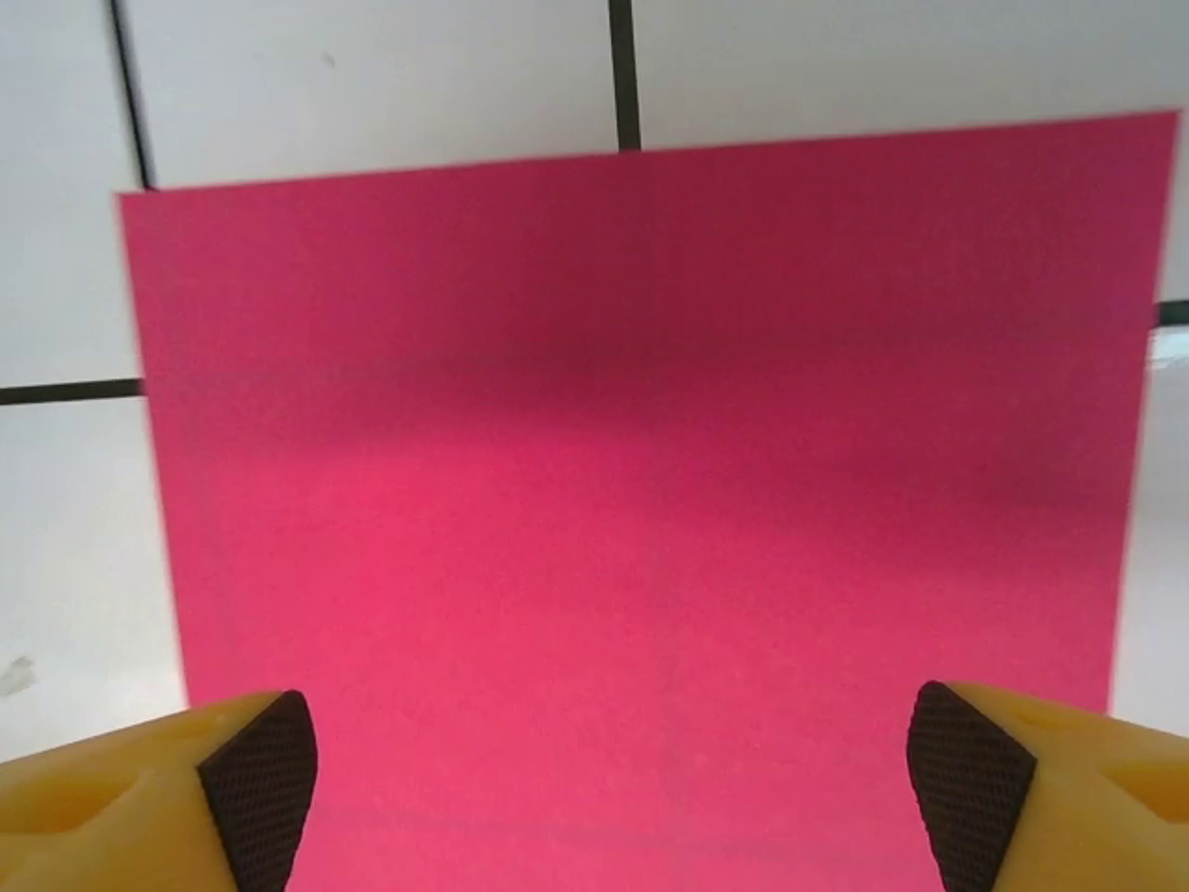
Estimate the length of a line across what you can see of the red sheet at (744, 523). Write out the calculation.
Real size ≈ 18.9 cm
Edges: (174, 567), (1126, 495)
Size in pixels = sqrt((1126 - 174)^2 + (567 - 495)^2) = 955 px
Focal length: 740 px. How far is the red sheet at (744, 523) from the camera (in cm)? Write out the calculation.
Distance from the camera = focal length * real size / size in pixels = 740 * 18.9 / 955 = 14.6 cm
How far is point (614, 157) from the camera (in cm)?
12.7
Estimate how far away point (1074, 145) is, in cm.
11.2
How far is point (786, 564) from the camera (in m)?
0.13
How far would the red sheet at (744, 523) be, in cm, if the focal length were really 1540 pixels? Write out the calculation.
Distance from the camera = focal length * real size / size in pixels = 1540 * 18.9 / 955 = 30.5 cm
